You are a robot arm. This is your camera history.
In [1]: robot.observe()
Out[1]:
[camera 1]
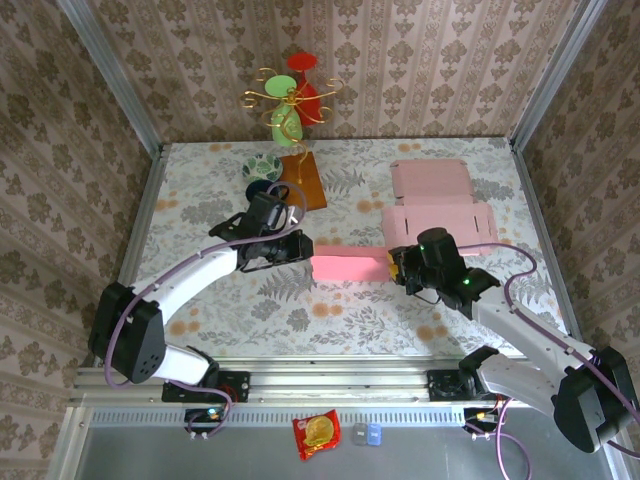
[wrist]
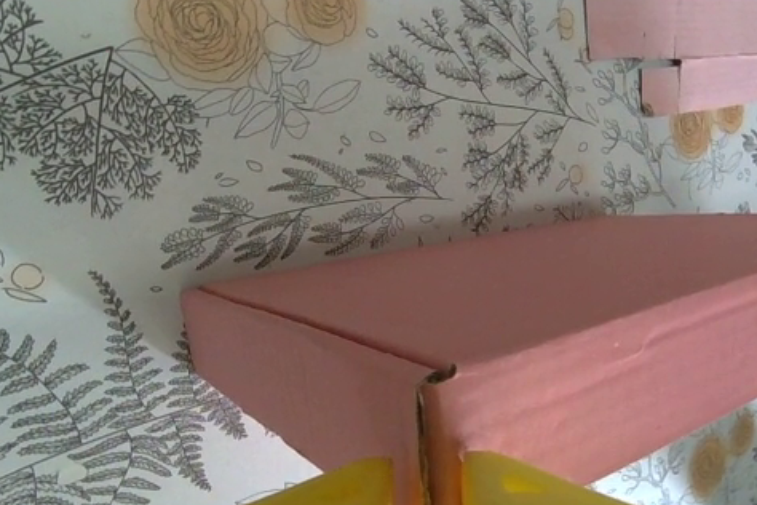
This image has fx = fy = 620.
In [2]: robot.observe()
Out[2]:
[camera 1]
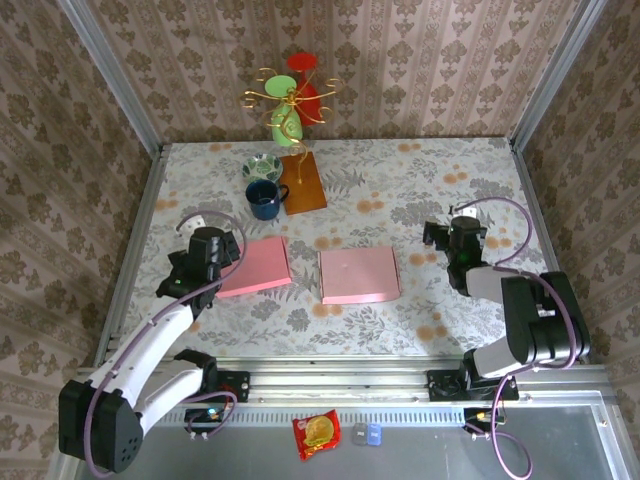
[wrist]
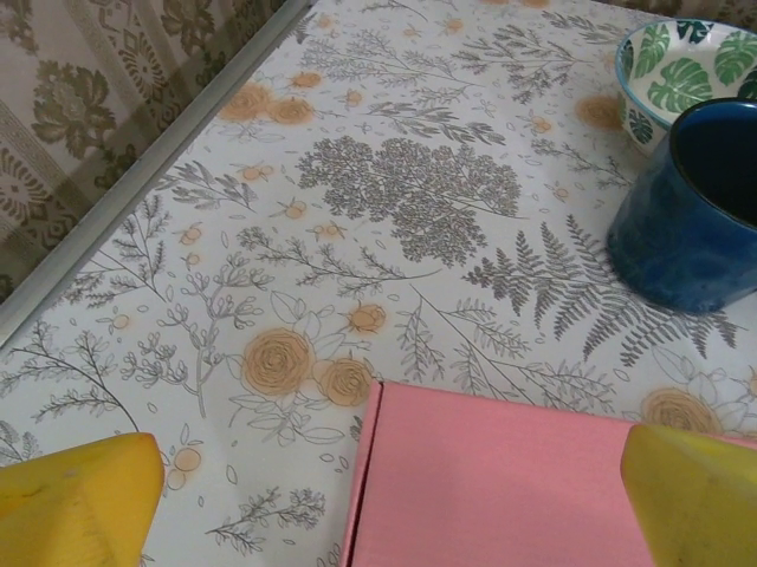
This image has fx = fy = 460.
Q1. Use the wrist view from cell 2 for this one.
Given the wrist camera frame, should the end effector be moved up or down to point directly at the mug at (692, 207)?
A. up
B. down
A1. A. up

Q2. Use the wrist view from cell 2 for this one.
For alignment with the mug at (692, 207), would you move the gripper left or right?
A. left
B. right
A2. B. right

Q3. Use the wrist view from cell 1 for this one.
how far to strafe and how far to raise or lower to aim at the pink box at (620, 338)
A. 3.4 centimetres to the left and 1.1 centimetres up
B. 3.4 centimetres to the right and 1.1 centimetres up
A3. B. 3.4 centimetres to the right and 1.1 centimetres up

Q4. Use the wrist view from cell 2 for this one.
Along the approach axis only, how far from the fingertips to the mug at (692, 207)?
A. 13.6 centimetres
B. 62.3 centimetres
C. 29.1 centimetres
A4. A. 13.6 centimetres

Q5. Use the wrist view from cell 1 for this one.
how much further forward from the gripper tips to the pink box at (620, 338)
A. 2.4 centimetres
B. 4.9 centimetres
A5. A. 2.4 centimetres

